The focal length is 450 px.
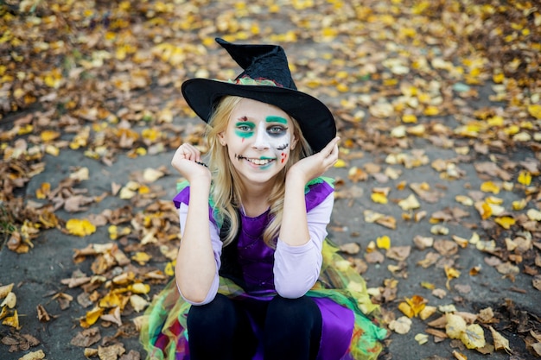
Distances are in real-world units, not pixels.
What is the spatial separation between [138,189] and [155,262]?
866 millimetres

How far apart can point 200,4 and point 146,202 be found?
4403 mm

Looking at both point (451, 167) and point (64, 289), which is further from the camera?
point (451, 167)

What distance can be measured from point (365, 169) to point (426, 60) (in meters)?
2.28

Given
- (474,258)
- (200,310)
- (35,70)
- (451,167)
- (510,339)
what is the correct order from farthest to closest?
(35,70) → (451,167) → (474,258) → (510,339) → (200,310)

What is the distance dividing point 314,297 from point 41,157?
9.88ft

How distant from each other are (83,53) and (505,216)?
500 cm

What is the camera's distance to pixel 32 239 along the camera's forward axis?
321 centimetres

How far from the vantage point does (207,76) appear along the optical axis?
208 inches

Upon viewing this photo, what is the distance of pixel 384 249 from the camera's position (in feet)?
10.7

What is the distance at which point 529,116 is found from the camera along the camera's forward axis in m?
4.38

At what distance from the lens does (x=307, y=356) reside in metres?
2.00

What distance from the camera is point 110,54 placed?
18.4ft

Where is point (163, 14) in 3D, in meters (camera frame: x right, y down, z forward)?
(-1.58, -2.45, 6.62)

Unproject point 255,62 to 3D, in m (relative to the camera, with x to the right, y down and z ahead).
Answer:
(-0.07, -0.54, 2.07)

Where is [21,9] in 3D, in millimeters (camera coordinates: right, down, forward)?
(-3434, -2345, 6180)

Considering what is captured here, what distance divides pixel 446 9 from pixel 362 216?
4.17 m

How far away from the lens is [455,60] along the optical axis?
5445 millimetres

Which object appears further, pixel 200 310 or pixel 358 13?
pixel 358 13

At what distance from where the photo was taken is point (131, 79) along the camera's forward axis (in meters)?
5.21

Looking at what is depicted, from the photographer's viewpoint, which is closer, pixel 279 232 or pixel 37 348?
pixel 279 232

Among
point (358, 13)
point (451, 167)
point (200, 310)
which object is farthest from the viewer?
point (358, 13)

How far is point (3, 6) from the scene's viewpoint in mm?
6062
